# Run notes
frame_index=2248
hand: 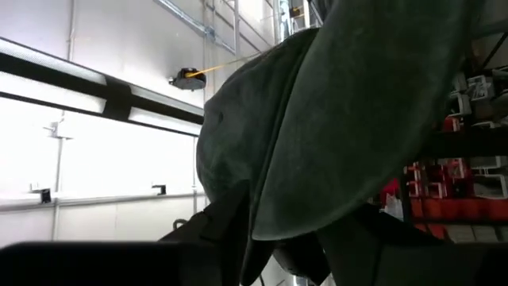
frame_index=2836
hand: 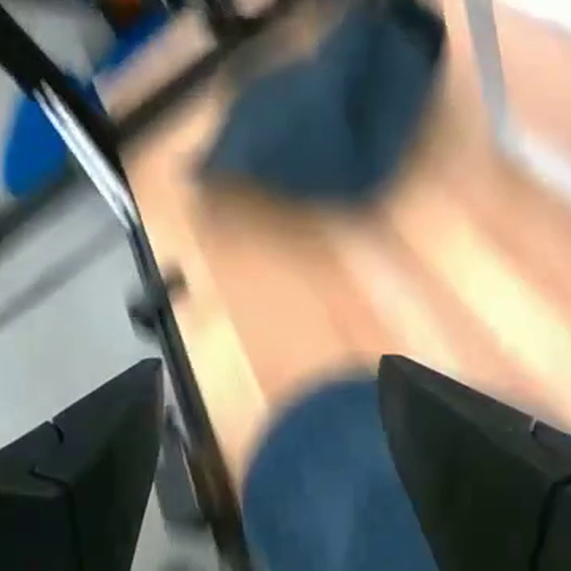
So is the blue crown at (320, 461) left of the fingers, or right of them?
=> Right.
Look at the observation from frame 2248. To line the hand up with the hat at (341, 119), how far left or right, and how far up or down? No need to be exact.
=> 17 mm right / 35 mm up.
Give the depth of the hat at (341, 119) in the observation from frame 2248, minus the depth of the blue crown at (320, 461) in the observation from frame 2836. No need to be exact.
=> -205 mm.
